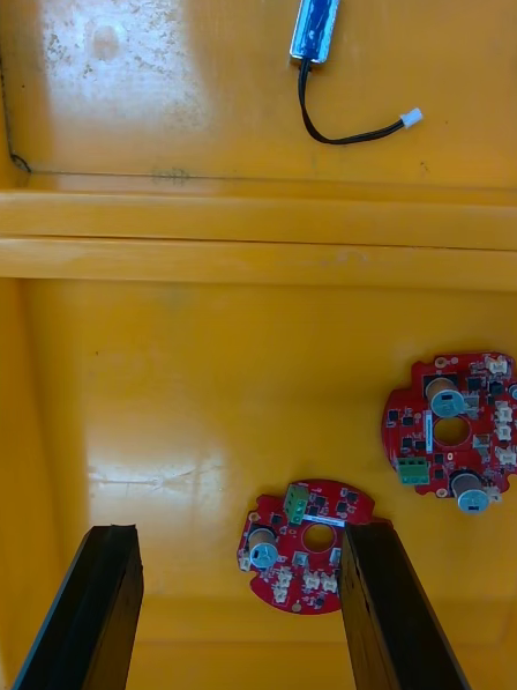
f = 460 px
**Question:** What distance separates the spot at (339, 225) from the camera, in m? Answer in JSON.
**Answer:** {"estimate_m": 0.158}

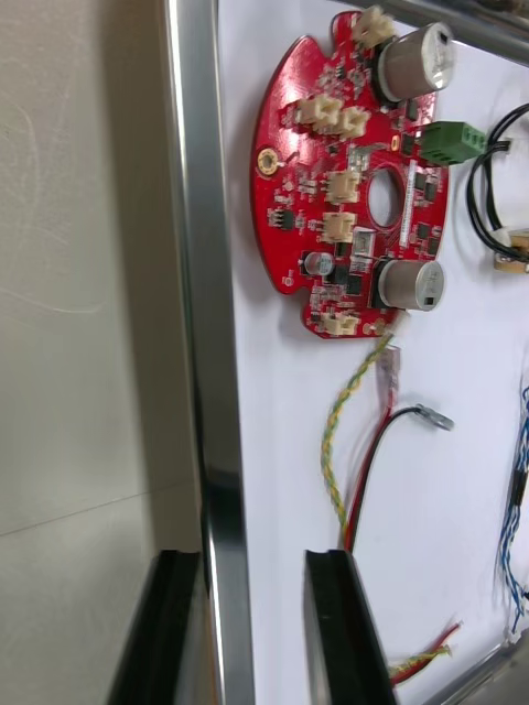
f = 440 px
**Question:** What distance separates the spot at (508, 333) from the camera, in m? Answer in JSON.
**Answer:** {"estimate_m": 0.210}

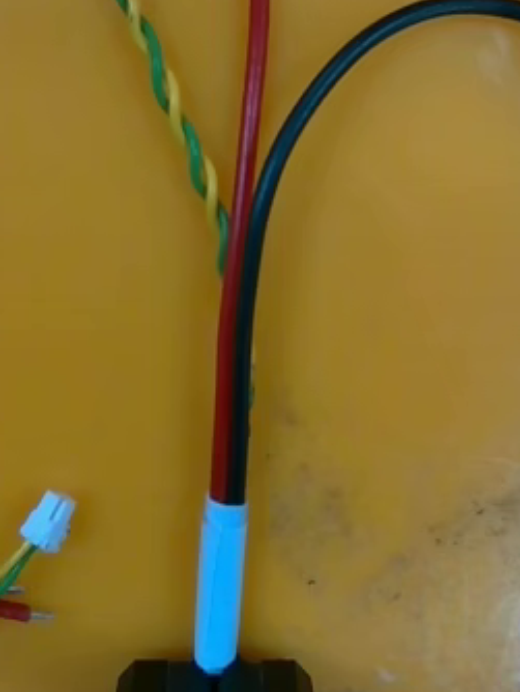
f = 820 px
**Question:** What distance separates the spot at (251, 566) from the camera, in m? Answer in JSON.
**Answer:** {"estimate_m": 0.099}

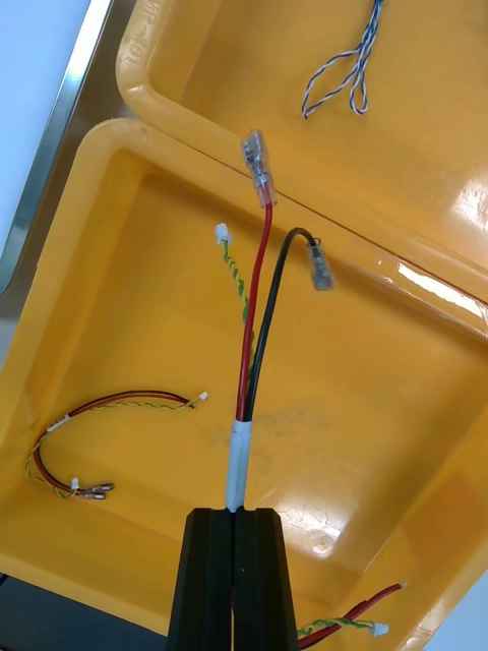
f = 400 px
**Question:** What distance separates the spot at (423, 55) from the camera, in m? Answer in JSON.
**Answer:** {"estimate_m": 0.242}

